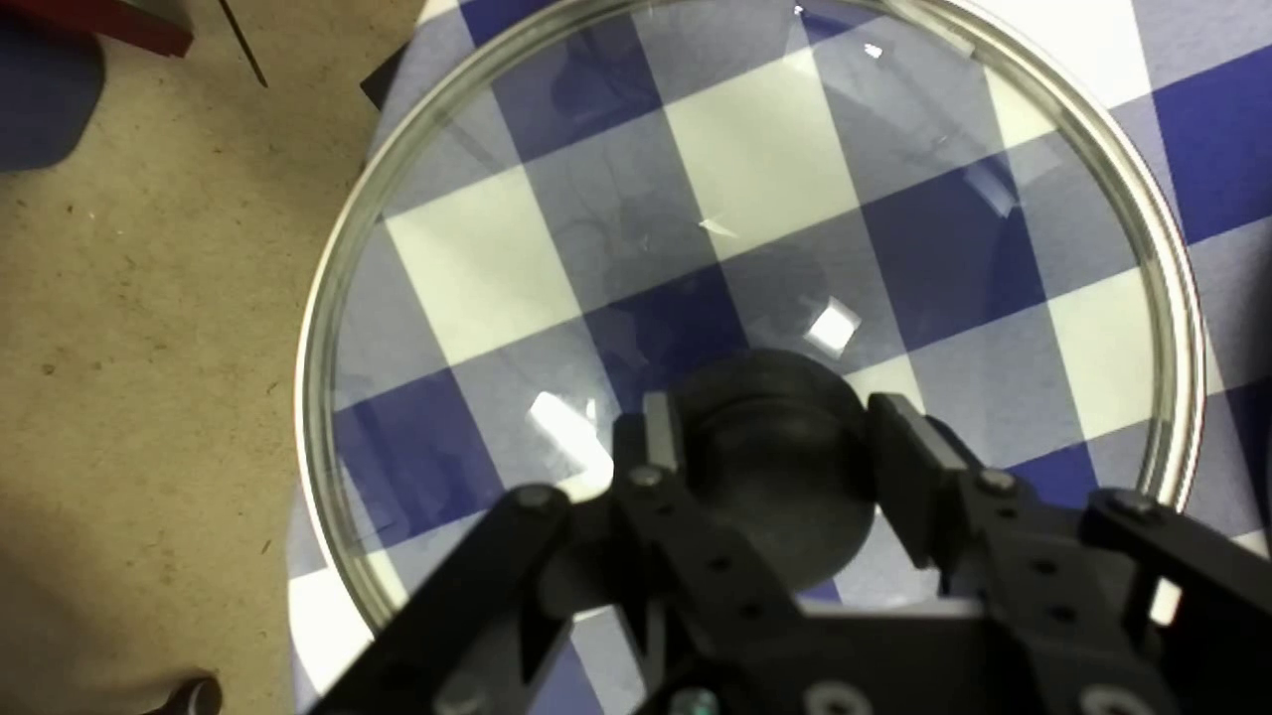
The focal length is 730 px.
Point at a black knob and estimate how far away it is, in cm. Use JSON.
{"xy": [785, 515], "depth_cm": 16.5}
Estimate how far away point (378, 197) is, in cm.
20.3
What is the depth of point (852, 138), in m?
0.196
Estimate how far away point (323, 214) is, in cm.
100.5
